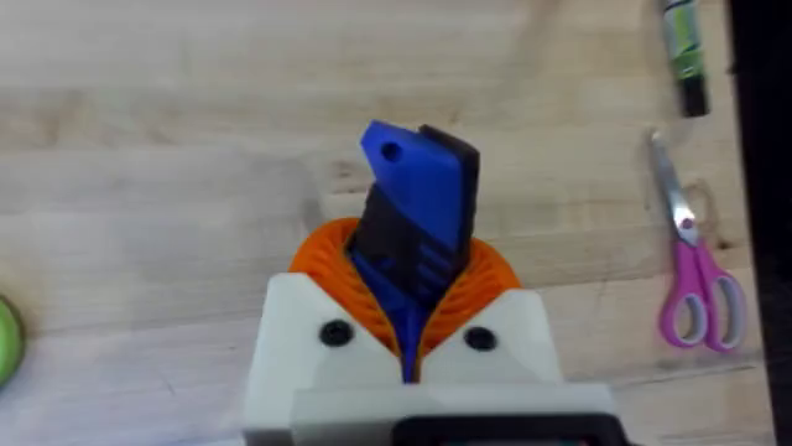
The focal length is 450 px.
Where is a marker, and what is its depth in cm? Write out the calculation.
Position in the image: (681, 50)
Edge pixels: (670, 60), (702, 56)
Size in pixels = √((702 - 670)² + (60 - 56)²) = 32 px
True size ≈ 2.9 cm
Depth = focal length × true size / size in pixels = 450 × 2.9 / 32 = 40.8 cm
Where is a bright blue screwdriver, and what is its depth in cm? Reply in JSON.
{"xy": [418, 203], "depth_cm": 17.0}
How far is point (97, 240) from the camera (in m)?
0.342
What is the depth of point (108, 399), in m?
0.332
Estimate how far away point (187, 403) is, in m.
0.339
